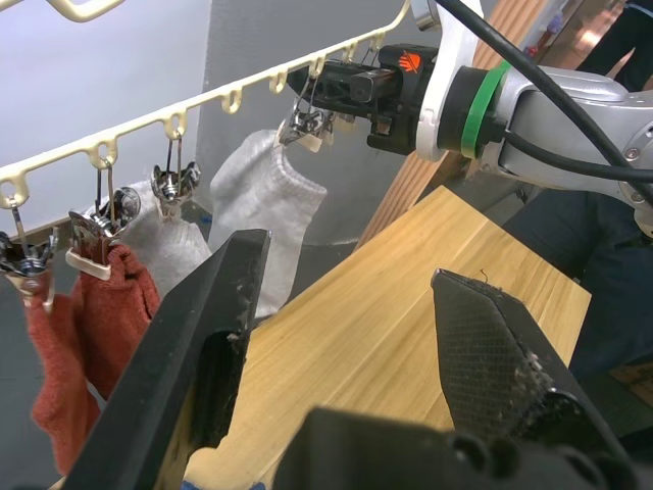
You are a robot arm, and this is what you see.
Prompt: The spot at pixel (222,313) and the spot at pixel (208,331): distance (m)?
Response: It's about 0.004 metres.

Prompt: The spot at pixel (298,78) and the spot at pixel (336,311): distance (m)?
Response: It's about 0.248 metres.

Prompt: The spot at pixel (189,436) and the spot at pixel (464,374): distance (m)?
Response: It's about 0.054 metres.

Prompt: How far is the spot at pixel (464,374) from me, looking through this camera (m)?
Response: It's about 0.082 metres away.

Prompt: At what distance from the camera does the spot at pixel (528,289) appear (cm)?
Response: Somewhere near 48.6 centimetres.

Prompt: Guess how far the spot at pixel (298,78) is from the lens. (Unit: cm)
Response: It's roughly 22.3 centimetres from the lens.

